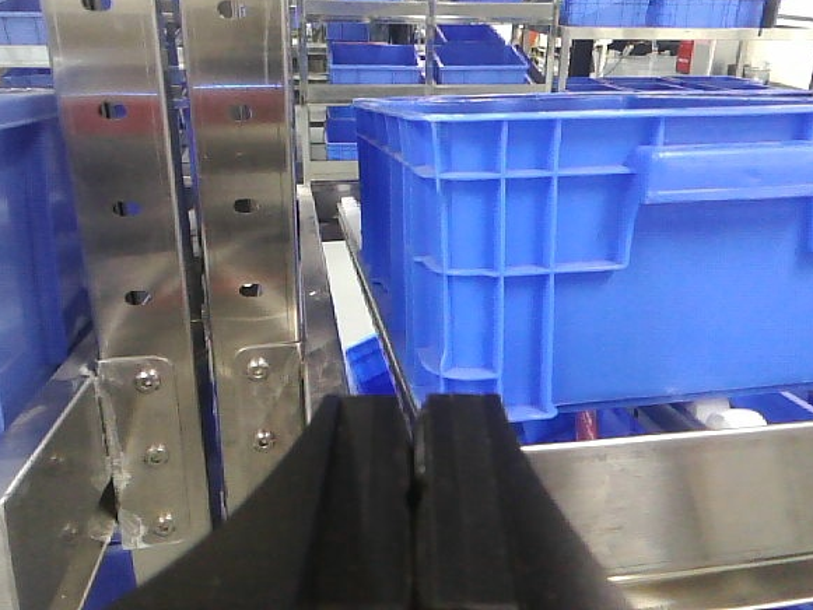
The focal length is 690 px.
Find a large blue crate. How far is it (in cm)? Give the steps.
Location: (27, 301)
Opposite edges: (27, 93), (27, 402)
Apparent span = 402 - 93 = 309 px
Real span ~ 16.8 cm
Distance = focal length * real span / apparent span = 690 * 16.8 / 309 = 37.5 cm
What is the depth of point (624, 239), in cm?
36.9
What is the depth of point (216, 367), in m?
0.365
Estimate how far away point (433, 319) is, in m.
0.372
